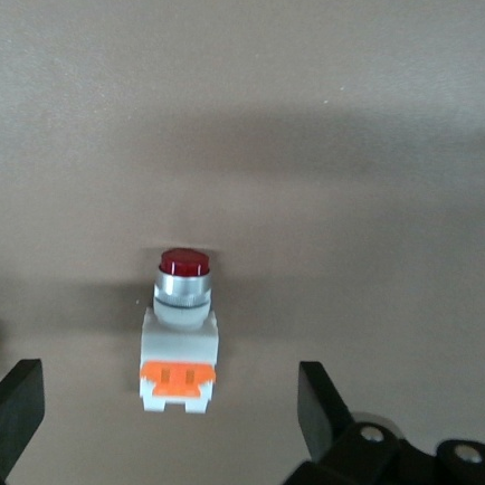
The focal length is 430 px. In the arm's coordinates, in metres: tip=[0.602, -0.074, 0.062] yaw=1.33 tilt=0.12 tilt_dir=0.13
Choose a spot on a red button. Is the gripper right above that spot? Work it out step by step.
Red button: pixel (180, 329)
Where the gripper would land: (172, 336)
Offset right in the image ≈ 0.004 m
Offset up in the image ≈ 0.002 m
Image right, in the arm's axes = (cos(yaw), sin(yaw)) = (cos(1.33), sin(1.33)) = (0.238, 0.971)
Image up, in the arm's axes = (-sin(yaw), cos(yaw)) = (-0.971, 0.238)
Move = offset right * image right + offset up * image up = 0.004 * (0.238, 0.971) + 0.002 * (-0.971, 0.238) = (-0.001, 0.004) m
Target = tip + move = (0.602, -0.074) + (-0.001, 0.004) = (0.601, -0.070) m
Length of the move = sqrt((-0.001)^2 + 0.004^2) = 0.004 m
Lined up (within 0.02 m)? 0.004 < 0.02, so yes
